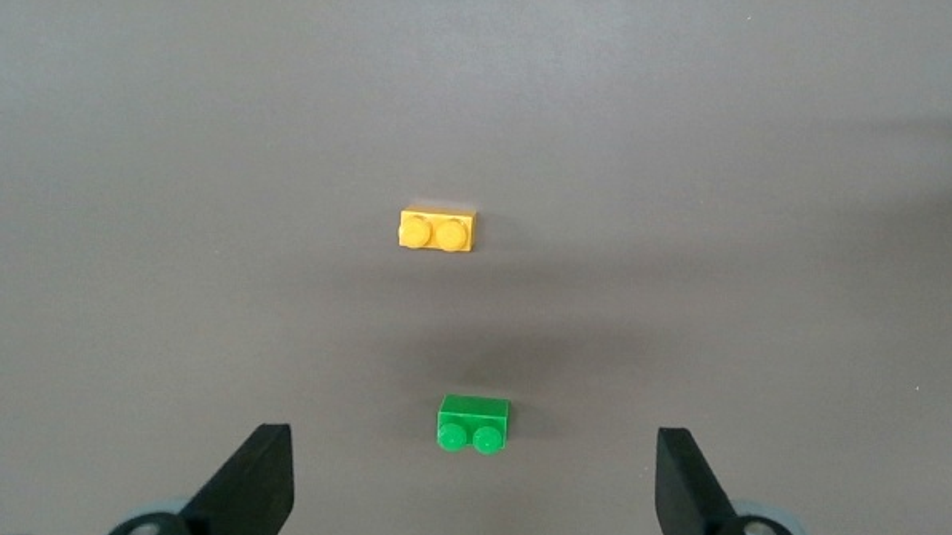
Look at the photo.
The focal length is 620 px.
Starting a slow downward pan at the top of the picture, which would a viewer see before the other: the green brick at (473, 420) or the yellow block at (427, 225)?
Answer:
the yellow block
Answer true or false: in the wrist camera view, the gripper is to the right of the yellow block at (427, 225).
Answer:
true
